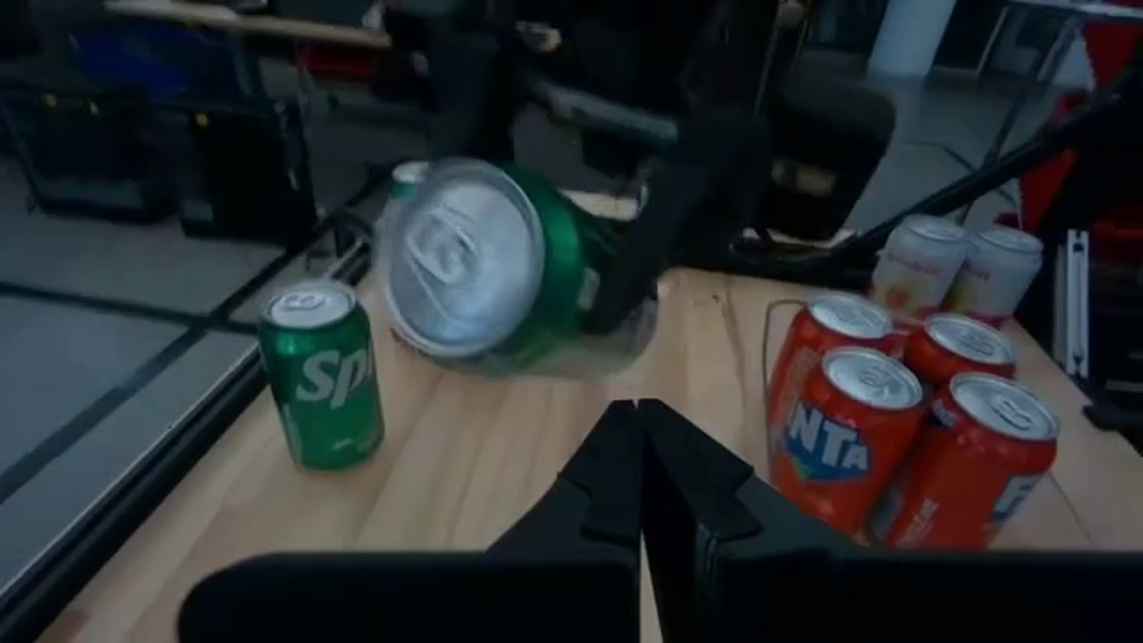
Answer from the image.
* **width of the green Sprite can at (497, 252) in scene (cm):** 5.4
* **further back: the red soda can at (840, 320) or the green Sprite can at (497, 252):** red soda can
* **the green Sprite can at (497, 252) max extent (cm):** 9.0
